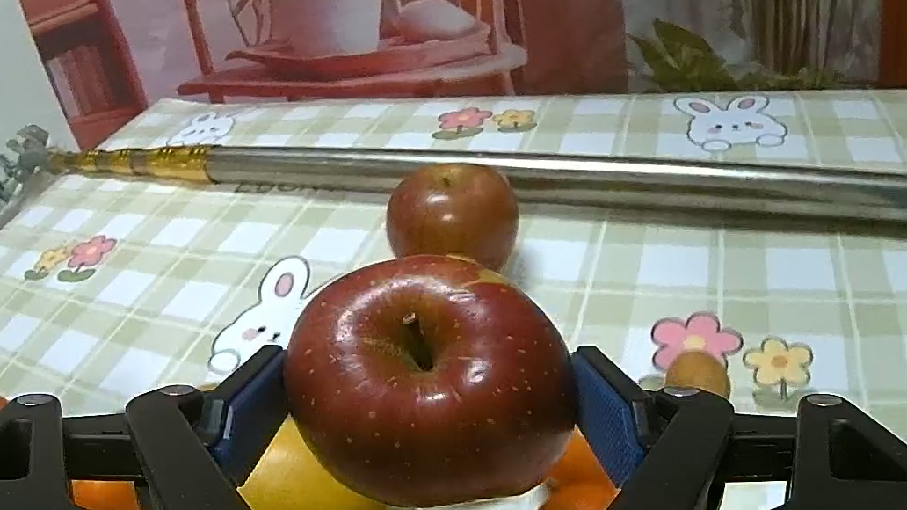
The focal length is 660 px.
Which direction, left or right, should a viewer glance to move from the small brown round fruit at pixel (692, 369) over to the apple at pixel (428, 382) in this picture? left
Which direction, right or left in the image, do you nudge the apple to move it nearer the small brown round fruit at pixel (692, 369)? right
